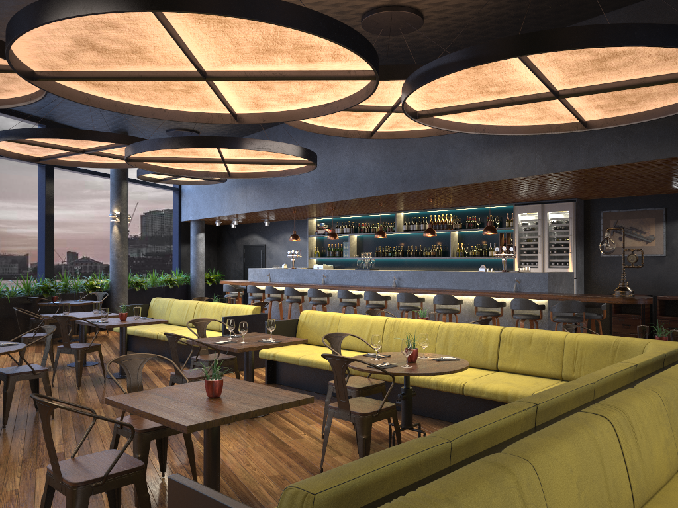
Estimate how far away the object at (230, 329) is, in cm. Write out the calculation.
Endpoints: (230, 318), (231, 338)
Physical size ≈ 20.9 cm
Size in pixels = √((231 − 230)² + (338 − 318)²) = 20 px
Focal length ≈ 590 px
Depth = focal length × physical size / size in pixels = 590 × 20.9 / 20 = 616.5 cm
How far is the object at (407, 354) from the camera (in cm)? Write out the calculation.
Endpoints: (406, 340), (406, 368)
Physical size ≈ 21.8 cm
Size in pixels = 368 − 340 = 28 px
Depth = focal length × physical size / size in pixels = 590 × 21.8 / 28 = 459.4 cm
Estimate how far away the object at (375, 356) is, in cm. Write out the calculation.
Endpoints: (363, 355), (390, 356)
Physical size ≈ 23.5 cm
Size in pixels = √((390 − 363)² + (356 − 355)²) = 27 px
Depth = focal length × physical size / size in pixels = 590 × 23.5 / 27 = 513.5 cm
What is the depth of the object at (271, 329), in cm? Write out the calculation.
Endpoints: (270, 318), (273, 341)
Physical size ≈ 24.1 cm
Size in pixels = √((273 − 270)² + (341 − 318)²) = 23 px
Depth = focal length × physical size / size in pixels = 590 × 24.1 / 23 = 618.2 cm
